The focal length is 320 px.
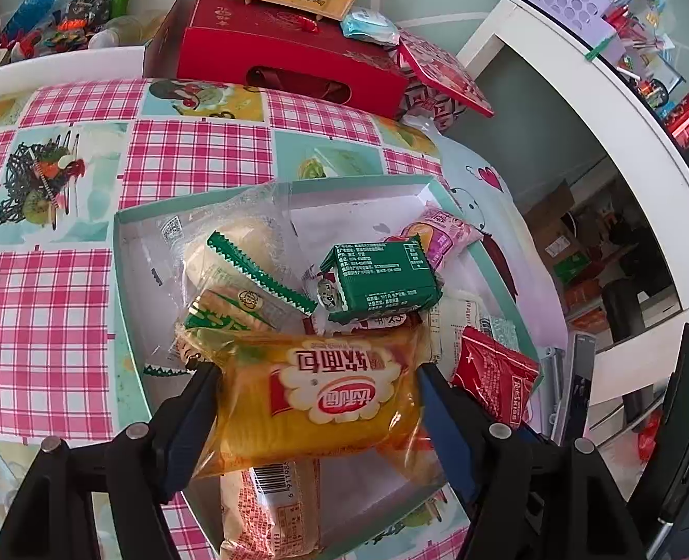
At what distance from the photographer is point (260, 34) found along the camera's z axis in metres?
0.308

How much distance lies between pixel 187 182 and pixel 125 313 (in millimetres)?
123

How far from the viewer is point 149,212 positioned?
0.171m

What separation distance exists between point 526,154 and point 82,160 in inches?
53.33

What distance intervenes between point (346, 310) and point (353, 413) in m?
0.082

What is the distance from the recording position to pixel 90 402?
0.419ft

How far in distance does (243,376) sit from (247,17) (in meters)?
0.478

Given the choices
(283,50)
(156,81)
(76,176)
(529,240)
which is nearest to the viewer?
(76,176)

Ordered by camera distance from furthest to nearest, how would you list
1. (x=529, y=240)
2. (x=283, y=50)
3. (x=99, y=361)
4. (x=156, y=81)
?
(x=529, y=240) → (x=283, y=50) → (x=156, y=81) → (x=99, y=361)

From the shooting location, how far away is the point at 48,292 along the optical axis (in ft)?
0.450

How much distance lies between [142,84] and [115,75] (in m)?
0.055

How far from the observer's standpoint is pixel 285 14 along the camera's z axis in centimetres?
37.9

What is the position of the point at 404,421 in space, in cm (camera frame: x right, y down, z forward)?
(2.1, 4.7, 9.9)

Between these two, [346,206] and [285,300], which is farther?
[346,206]

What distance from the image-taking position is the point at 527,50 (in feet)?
1.390

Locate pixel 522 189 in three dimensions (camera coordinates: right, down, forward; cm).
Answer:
(85.1, -42.6, 130.1)

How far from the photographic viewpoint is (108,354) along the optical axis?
14.6 centimetres

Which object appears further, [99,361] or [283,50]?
[283,50]

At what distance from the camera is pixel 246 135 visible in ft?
0.837

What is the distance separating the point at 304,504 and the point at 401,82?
52.1 cm

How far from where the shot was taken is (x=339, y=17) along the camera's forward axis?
16.35 inches

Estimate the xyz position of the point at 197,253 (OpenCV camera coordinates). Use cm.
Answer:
(-7.6, -1.4, 15.2)

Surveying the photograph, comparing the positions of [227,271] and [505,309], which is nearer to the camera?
[227,271]
